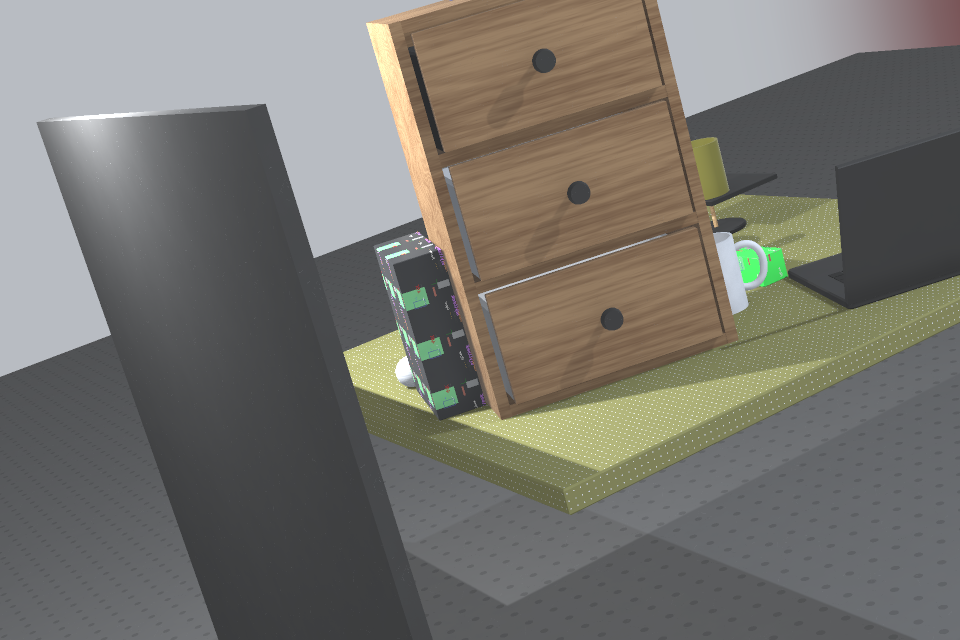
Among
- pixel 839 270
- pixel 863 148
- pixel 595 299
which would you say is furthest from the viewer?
pixel 863 148

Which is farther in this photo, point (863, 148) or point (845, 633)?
point (863, 148)

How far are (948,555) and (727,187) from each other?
0.773 m

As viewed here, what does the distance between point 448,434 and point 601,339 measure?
218 millimetres

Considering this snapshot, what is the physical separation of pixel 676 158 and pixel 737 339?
0.802 feet

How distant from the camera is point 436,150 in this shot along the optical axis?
176.7 cm

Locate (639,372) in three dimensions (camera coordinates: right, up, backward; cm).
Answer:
(19.6, -6.4, -187.5)

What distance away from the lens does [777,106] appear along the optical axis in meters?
7.175

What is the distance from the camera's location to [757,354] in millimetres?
1823

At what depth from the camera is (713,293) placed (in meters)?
1.885

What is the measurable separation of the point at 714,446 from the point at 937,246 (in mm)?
1532

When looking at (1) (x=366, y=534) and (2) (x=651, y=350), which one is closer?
(1) (x=366, y=534)

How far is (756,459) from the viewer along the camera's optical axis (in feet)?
10.570

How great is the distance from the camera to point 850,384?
11.444 feet

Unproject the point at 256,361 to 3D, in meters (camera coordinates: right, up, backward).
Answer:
(-0.237, -0.044, -1.622)

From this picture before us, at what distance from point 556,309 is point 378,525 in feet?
1.478

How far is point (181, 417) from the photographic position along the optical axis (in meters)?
2.013

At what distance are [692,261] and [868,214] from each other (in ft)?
0.704

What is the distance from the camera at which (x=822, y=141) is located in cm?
613.6

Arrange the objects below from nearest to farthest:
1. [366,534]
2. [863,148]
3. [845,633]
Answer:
1. [366,534]
2. [845,633]
3. [863,148]

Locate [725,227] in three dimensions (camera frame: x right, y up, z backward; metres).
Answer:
(0.390, 0.147, -2.427)

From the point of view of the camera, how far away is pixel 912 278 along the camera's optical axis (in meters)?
1.885
